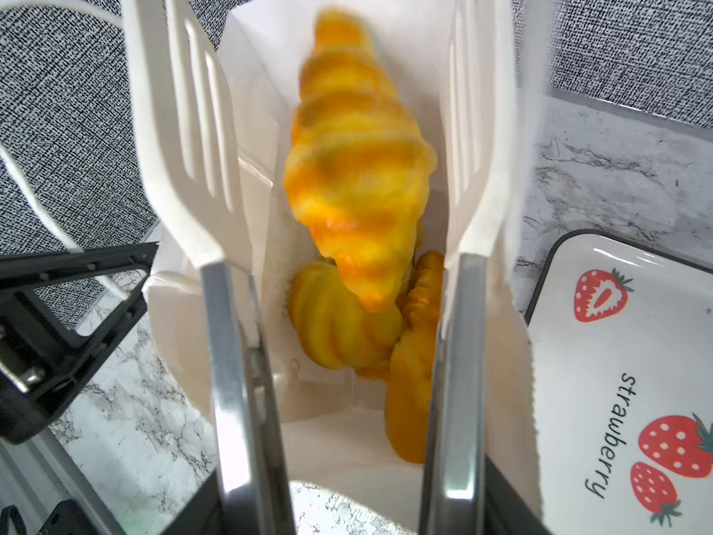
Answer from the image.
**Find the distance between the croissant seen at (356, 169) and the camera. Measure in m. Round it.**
0.15

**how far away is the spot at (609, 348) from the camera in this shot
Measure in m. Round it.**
0.32

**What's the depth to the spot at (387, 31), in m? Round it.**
0.17

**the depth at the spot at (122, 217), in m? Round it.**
0.52

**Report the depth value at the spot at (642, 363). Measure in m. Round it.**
0.31

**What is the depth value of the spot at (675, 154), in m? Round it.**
0.37

